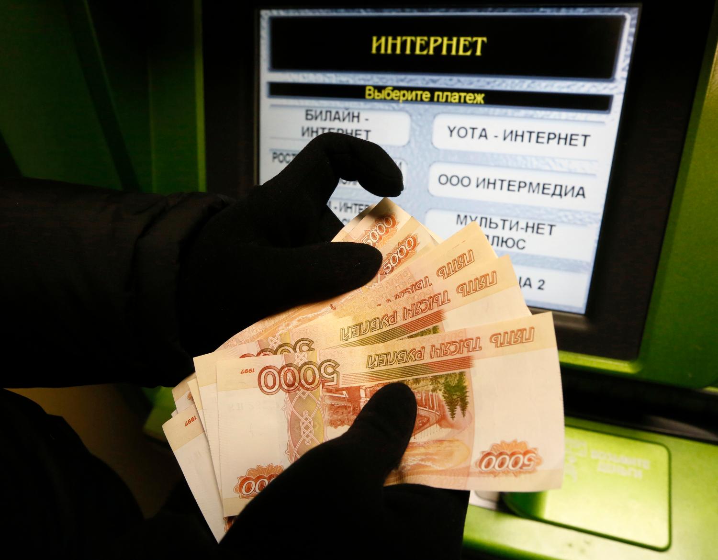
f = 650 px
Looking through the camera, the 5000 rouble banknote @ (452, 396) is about 31.8 centimetres away.
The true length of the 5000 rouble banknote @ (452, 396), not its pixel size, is 16.8 centimetres.
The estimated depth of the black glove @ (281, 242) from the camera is 33.0 centimetres.
